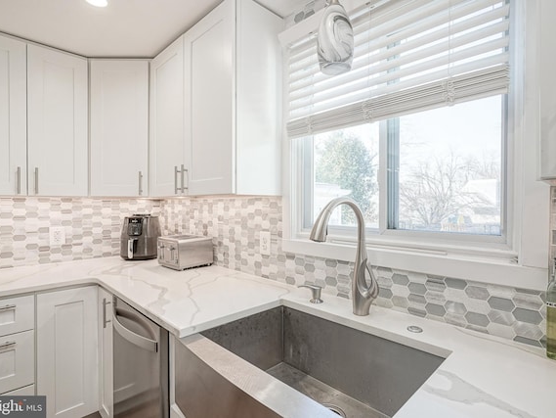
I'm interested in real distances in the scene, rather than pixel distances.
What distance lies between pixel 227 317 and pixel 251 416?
45 centimetres

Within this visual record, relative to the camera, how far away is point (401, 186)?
1241 mm

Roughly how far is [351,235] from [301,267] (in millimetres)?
303

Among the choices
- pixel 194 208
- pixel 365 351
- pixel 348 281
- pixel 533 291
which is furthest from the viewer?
pixel 194 208

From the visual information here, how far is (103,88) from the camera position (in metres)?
2.09

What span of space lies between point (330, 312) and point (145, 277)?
109 cm

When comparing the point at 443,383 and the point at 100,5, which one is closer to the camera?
the point at 443,383

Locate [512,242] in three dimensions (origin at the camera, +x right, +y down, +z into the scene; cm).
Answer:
(74, 10, 93)

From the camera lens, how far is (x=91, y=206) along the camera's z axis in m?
2.35

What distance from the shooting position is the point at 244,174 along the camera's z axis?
57.7 inches

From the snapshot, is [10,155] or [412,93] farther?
[10,155]

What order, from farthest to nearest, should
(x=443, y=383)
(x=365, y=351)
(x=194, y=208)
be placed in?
(x=194, y=208)
(x=365, y=351)
(x=443, y=383)

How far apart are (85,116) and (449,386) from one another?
239 cm

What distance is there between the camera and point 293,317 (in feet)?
4.23

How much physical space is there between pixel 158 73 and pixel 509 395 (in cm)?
227

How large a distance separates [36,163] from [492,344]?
2.41m

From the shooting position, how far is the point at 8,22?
1686 millimetres

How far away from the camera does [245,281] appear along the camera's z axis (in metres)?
1.63

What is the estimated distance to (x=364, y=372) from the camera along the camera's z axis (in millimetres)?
1040

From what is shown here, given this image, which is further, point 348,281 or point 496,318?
point 348,281

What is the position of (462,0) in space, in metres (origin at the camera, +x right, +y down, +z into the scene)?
(0.61, -0.69, 0.99)

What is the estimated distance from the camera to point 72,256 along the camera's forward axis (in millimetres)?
2282

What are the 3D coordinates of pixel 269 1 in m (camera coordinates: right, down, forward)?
(-0.04, -1.00, 1.49)
